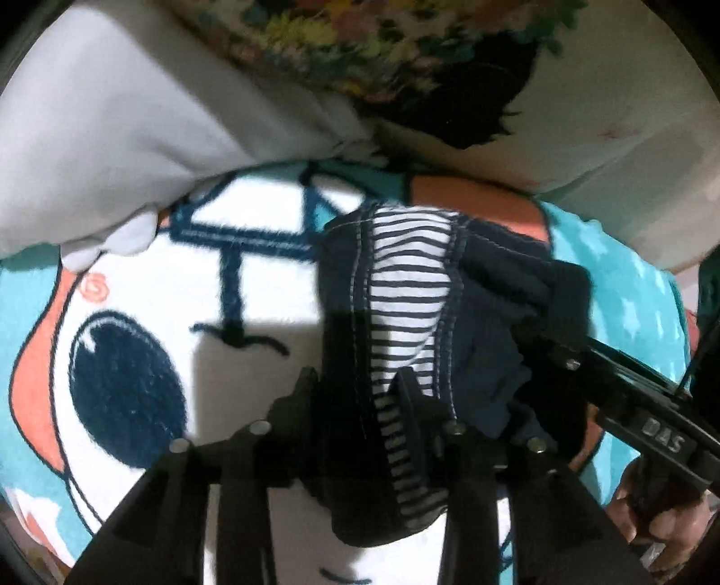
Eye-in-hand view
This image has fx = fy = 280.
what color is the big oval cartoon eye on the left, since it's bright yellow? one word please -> navy
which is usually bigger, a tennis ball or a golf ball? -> a tennis ball is bigger than a golf ball.
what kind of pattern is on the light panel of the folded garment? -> it has thin black and white stripes.
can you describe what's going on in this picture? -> a dark folded piece of clothing is lying on a colorful blanket with a cartoon face on it. pale, pillow-like fabric and a flowery cloth are along the top. black gripper parts come in from the bottom, and another black device with a hand by it is on the right.
Please determine how far apart the cartoon blanket @ <134, 269> and the dark pants @ <486, 315> are. (in millimetres) Reply in plain English. -> Around 206 mm.
